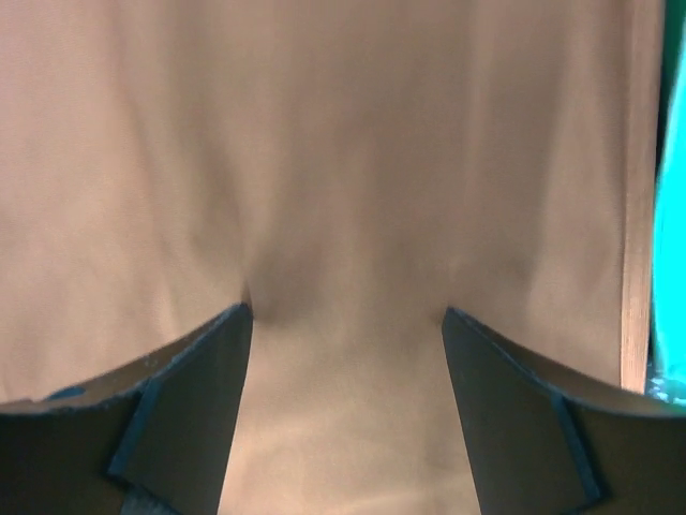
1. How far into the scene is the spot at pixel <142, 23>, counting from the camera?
12.4 centimetres
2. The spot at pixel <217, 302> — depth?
15.6 centimetres
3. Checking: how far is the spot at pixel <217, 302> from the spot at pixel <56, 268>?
6.1 centimetres
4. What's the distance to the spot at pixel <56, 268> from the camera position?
15.4 centimetres
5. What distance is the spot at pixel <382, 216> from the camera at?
14.2 centimetres
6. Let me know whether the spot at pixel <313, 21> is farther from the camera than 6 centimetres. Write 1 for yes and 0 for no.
1
